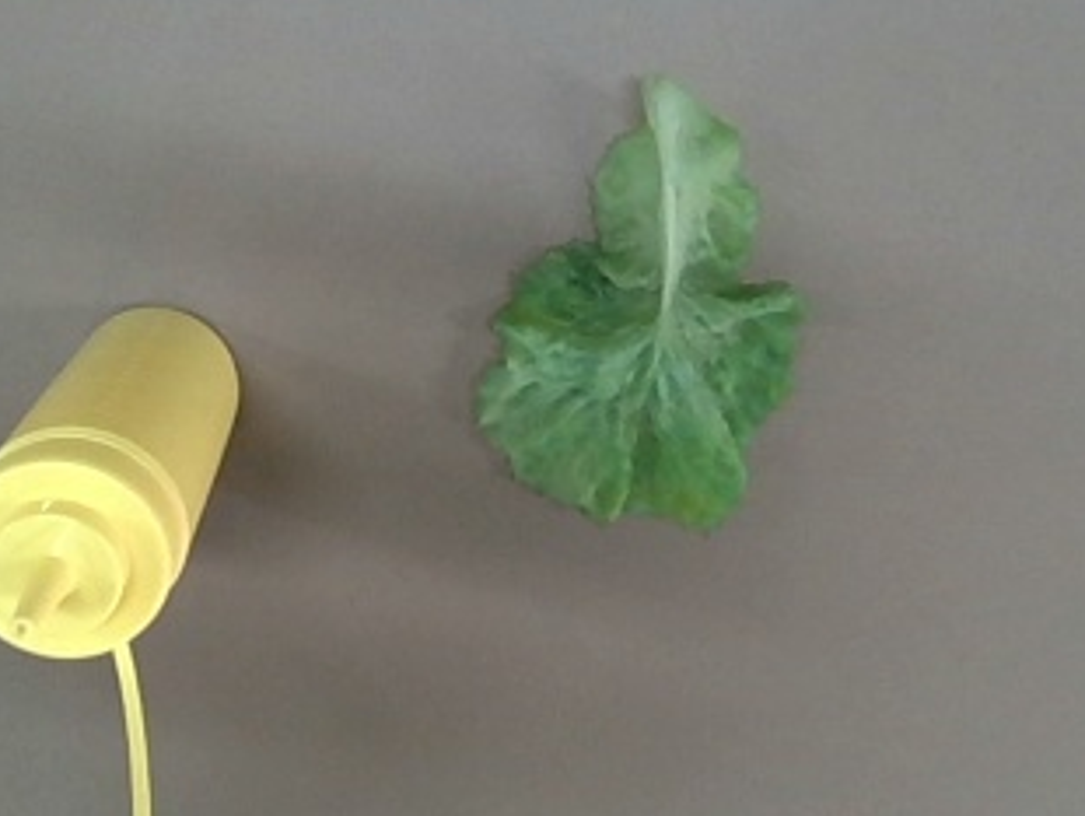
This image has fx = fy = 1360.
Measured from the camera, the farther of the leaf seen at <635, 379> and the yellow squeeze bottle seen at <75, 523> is the leaf.
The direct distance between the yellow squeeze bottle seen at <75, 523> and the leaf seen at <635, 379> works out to 23.0 centimeters.
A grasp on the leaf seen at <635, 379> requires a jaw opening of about 10.7 centimeters.
